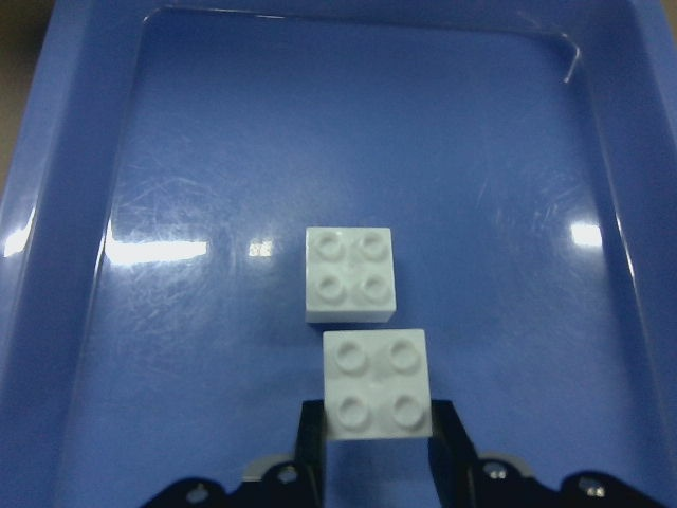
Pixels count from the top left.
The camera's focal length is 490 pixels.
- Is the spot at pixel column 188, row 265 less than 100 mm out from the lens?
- No
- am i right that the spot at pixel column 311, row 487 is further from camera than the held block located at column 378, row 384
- No
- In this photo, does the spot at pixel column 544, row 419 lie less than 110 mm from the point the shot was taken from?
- No
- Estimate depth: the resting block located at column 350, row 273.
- Roughly 176 mm
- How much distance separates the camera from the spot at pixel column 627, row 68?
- Roughly 224 mm
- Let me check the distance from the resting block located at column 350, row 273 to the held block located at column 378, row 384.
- Roughly 44 mm
